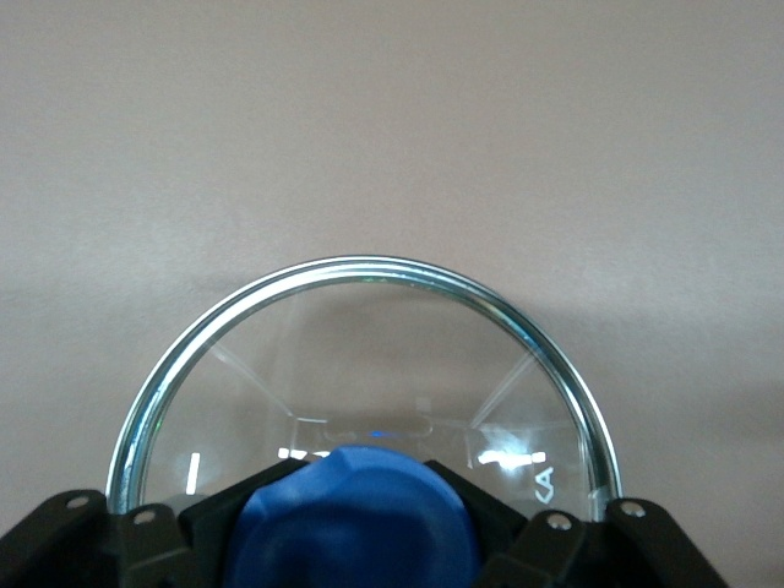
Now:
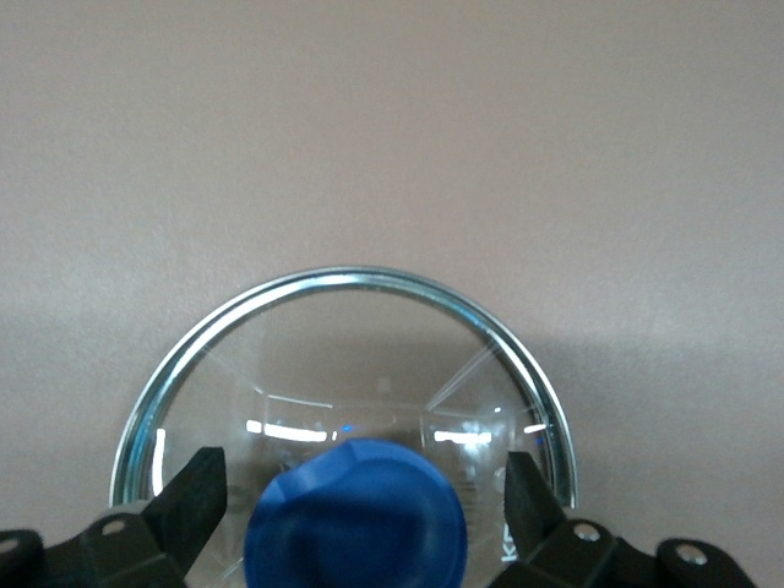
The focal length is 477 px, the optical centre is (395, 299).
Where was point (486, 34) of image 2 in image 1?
[463, 41]
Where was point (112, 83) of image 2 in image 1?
[176, 86]
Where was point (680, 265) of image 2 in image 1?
[608, 223]
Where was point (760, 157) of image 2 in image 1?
[677, 138]
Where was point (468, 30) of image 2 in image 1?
[448, 37]
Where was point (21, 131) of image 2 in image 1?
[113, 124]
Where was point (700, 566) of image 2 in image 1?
on the gripper
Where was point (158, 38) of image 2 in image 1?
[209, 49]
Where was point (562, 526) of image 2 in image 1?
on the gripper
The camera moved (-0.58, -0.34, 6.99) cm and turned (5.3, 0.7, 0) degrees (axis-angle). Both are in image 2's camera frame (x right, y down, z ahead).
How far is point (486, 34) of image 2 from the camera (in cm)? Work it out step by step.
Match in image 1: (463, 41)
Lens distortion: small
Corrected for the turn = (463, 41) rotated by (-5.3, -0.7, 0) degrees = (454, 96)
Disparity in y = 96 − 34 = 62 px
Pixels from centre = 96 − 299 = -203 px
Depth = (focal length × move down − pixels from centre × move ahead) ÷ disparity = (477 × (-0.34) − (-203) × 6.99) ÷ 62 = (-162.18 − (-1418.97)) ÷ 62 = 1256.79 ÷ 62 = 20.3 cm
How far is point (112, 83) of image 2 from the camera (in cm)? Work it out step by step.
Match in image 1: (176, 86)
Lens distortion: small
Corrected for the turn = (176, 86) rotated by (-5.3, -0.7, 0) degrees = (177, 136)
Disparity in x = 177 − 112 = 65 px
Pixels from centre = 177 − 395 = -218 px
Depth = (focal length × move right − pixels from centre × move ahead) ÷ disparity = (477 × (-0.58) − (-218) × 6.99) ÷ 65 = (-276.66 − (-1523.82)) ÷ 65 = 1247.16 ÷ 65 = 19.2 cm
